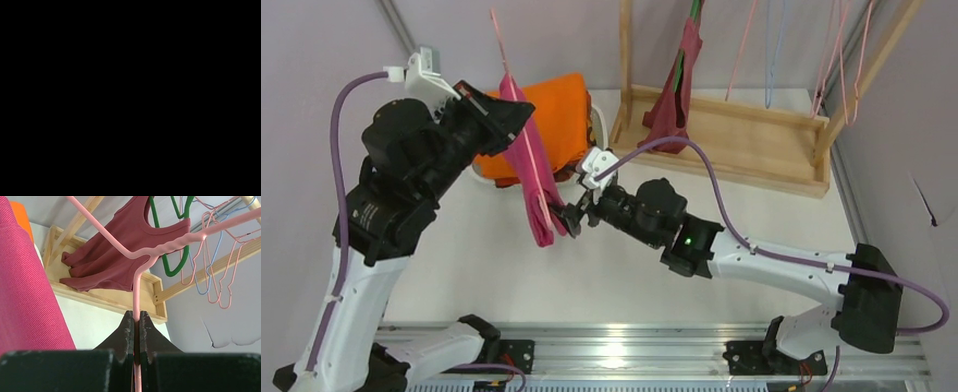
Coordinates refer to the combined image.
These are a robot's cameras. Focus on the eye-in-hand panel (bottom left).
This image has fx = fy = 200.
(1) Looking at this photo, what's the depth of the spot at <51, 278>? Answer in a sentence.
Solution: Along the camera's viewing axis, the spot at <51, 278> is 657 millimetres out.
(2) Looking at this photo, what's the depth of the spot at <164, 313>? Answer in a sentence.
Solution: Along the camera's viewing axis, the spot at <164, 313> is 919 millimetres out.
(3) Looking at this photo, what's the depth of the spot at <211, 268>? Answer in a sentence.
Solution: Along the camera's viewing axis, the spot at <211, 268> is 747 millimetres out.
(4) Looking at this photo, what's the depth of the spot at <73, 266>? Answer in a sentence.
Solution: Along the camera's viewing axis, the spot at <73, 266> is 711 millimetres out.
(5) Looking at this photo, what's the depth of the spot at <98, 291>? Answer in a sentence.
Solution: Along the camera's viewing axis, the spot at <98, 291> is 732 millimetres out.
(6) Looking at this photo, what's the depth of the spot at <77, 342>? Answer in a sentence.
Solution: Along the camera's viewing axis, the spot at <77, 342> is 623 millimetres out.
